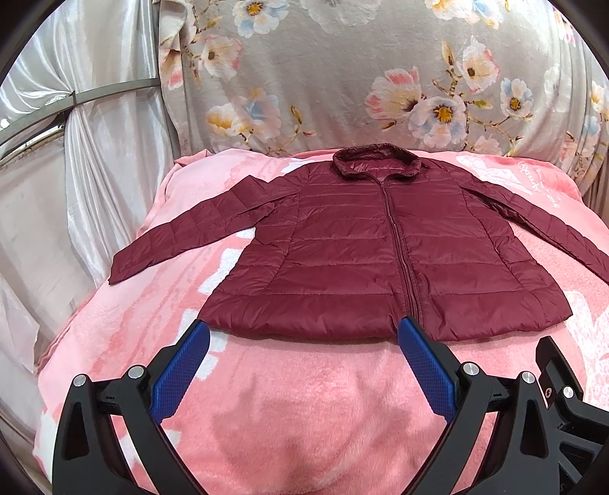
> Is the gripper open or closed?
The gripper is open.
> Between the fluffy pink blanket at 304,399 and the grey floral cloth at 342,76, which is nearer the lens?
The fluffy pink blanket
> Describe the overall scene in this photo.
A garment with long sleeves is spread out on a pink blanket with pale patterns. Behind it hangs a grey cloth printed with flowers, and shiny whitish fabric hangs on the left. Dark mechanical fingers with blue pads reach in from the bottom.
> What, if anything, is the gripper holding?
The gripper isn't holding anything.
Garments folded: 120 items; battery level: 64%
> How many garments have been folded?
120 items have been folded.
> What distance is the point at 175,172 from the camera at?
67.1 centimetres
